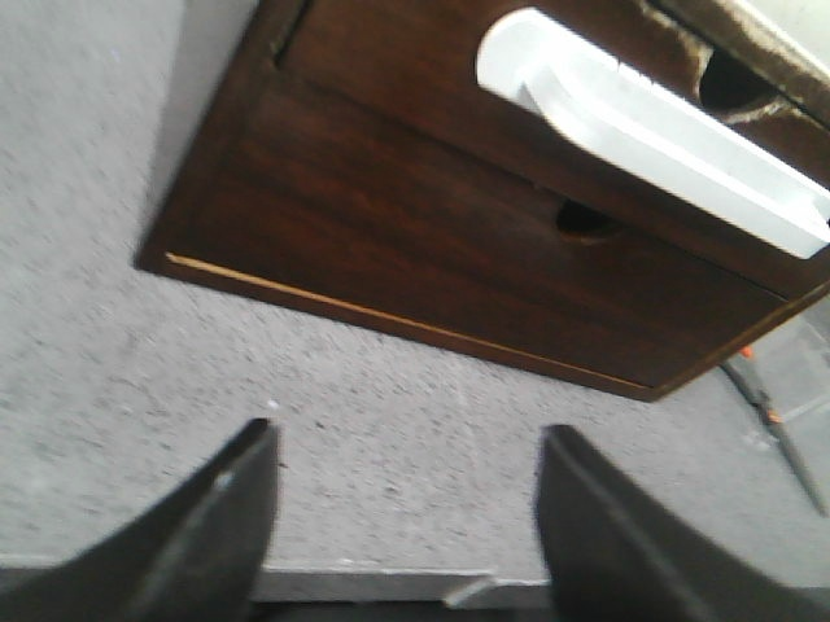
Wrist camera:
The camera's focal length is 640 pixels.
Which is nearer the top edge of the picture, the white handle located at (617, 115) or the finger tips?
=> The white handle located at (617, 115).
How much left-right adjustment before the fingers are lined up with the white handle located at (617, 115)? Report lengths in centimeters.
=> 7.7 centimeters right.
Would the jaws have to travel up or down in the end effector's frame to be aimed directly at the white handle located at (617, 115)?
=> Up.
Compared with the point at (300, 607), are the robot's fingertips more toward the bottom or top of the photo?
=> Top.
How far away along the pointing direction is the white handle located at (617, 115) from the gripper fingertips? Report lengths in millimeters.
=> 146 millimeters.
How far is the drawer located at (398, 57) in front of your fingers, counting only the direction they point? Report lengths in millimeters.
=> 137 millimeters.
